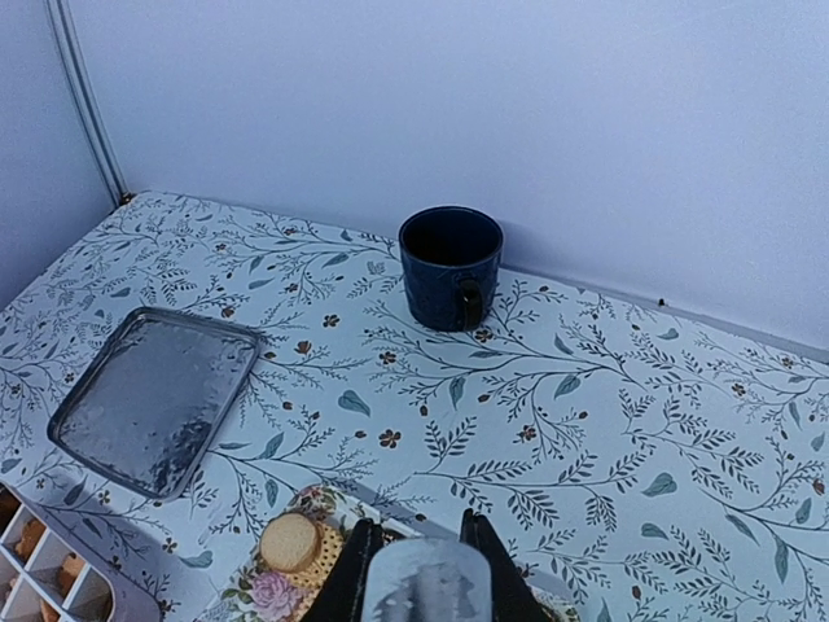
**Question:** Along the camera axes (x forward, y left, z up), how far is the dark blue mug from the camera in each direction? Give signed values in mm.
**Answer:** [418, -33, 60]

